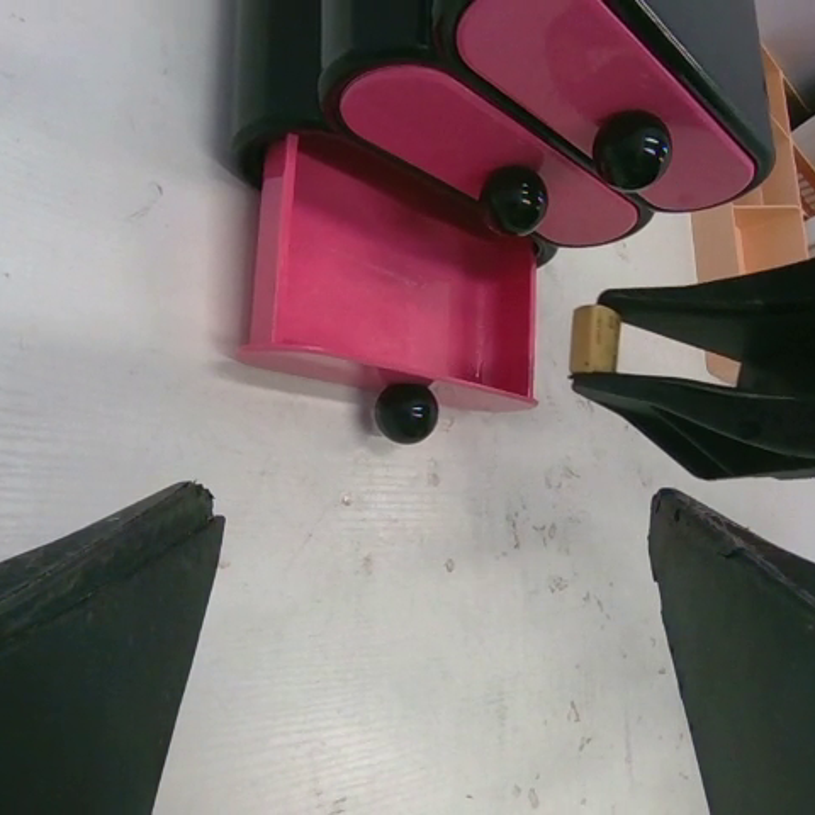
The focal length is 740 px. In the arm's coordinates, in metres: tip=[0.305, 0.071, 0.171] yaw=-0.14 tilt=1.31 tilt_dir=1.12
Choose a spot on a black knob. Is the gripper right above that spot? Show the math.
Black knob: at (630, 145)
Where the gripper would land: (85, 550)
Gap right in the picture ~ 0.112 m
Gap up in the picture ~ 0.151 m
Picture right, in the arm's axes = (cos(yaw), sin(yaw)) = (cos(-0.14), sin(-0.14)) = (0.990, -0.140)
Picture up, in the arm's axes = (-sin(yaw), cos(yaw)) = (0.140, 0.990)
Move = gap right * picture right + gap up * picture up = 0.112 * (0.990, -0.140) + 0.151 * (0.140, 0.990) = (0.132, 0.134) m
Target = tip + move = (0.305, 0.071) + (0.132, 0.134) = (0.437, 0.205) m
Distance to move = sqrt(0.132**2 + 0.134**2) = 0.188 m
Lined up (within 0.02 m)? 0.188 >= 0.02, so no
